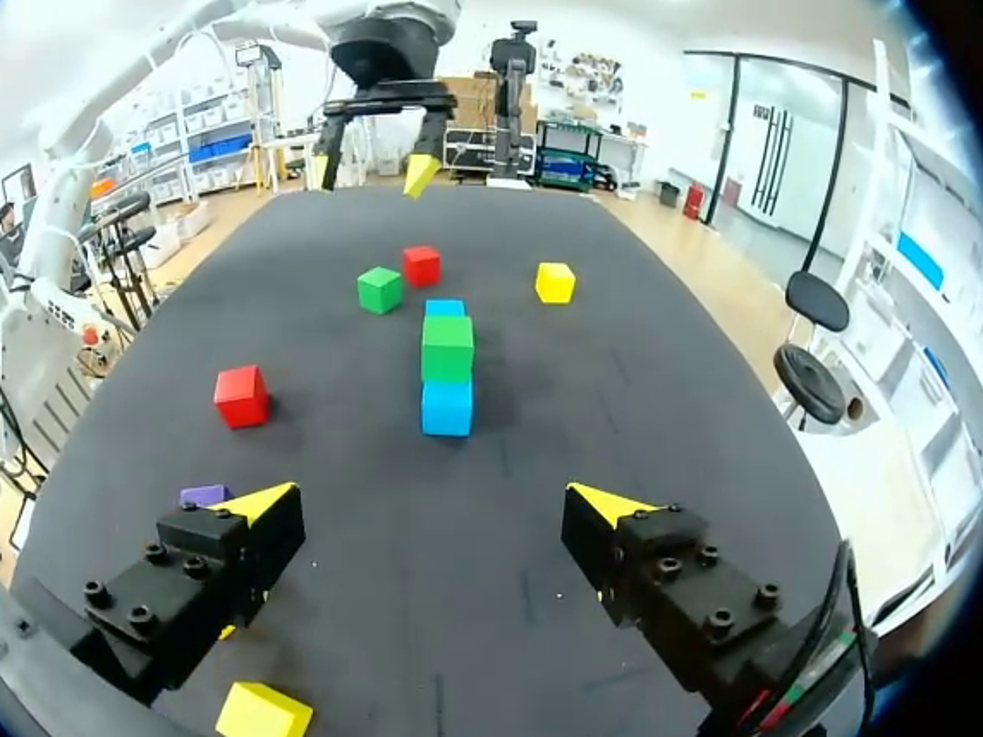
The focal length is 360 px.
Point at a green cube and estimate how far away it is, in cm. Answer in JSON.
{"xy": [378, 287], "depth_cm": 31.2}
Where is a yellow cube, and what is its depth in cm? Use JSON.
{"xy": [555, 284], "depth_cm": 34.3}
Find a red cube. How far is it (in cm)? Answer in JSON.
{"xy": [241, 401], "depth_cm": 21.1}
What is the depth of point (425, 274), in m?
0.36
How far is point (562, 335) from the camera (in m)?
0.32
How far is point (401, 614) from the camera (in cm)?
14.7
